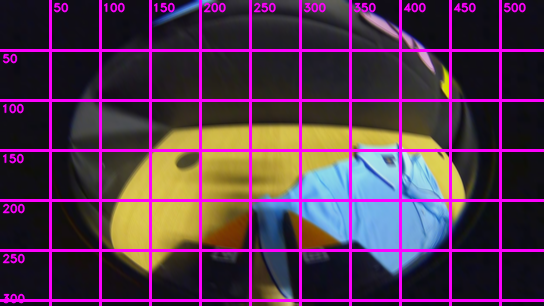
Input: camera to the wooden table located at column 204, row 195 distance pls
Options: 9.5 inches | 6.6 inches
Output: 6.6 inches
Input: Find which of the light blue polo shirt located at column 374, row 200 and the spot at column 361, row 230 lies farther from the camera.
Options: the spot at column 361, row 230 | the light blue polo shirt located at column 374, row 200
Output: the light blue polo shirt located at column 374, row 200
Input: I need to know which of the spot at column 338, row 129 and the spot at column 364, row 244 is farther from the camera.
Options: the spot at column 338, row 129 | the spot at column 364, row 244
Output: the spot at column 338, row 129
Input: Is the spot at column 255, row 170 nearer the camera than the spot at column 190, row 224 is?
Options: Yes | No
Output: No
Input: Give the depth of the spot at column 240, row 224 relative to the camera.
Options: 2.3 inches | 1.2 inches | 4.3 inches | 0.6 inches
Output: 4.3 inches
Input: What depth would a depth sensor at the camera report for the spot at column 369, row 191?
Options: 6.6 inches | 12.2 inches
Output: 6.6 inches
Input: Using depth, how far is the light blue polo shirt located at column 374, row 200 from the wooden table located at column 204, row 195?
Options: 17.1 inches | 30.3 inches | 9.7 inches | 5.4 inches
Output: 9.7 inches
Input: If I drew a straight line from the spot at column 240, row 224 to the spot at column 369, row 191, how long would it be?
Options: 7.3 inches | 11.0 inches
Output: 7.3 inches
